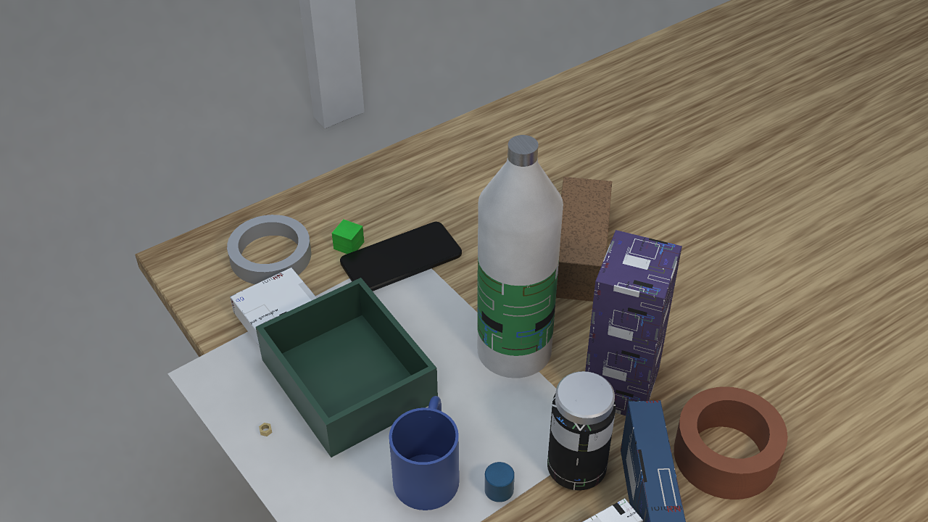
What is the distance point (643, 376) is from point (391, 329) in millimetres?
293

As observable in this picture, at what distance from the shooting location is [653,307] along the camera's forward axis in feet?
3.718

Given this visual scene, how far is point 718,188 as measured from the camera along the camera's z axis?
1536 millimetres

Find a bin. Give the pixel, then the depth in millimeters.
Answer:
(346, 365), 1315 millimeters

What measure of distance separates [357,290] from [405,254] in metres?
0.118

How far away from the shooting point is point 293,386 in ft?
4.083

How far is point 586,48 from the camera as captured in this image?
2.890m

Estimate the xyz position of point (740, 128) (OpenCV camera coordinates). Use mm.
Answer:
(398, -190, 1627)

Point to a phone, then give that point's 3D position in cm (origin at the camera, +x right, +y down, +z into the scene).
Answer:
(402,256), at (-7.9, -0.6, 143.4)

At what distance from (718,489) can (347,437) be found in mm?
397

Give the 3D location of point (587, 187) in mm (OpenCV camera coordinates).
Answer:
(158, -94, 1443)

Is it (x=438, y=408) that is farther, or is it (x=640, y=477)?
(x=438, y=408)

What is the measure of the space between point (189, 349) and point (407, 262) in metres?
0.909

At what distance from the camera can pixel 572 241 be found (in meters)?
1.373

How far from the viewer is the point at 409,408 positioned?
1258 millimetres

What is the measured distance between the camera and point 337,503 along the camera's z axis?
3.898 feet

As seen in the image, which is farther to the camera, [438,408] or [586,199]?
[586,199]

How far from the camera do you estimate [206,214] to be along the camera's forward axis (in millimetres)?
2460

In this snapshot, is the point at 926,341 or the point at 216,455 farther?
the point at 216,455
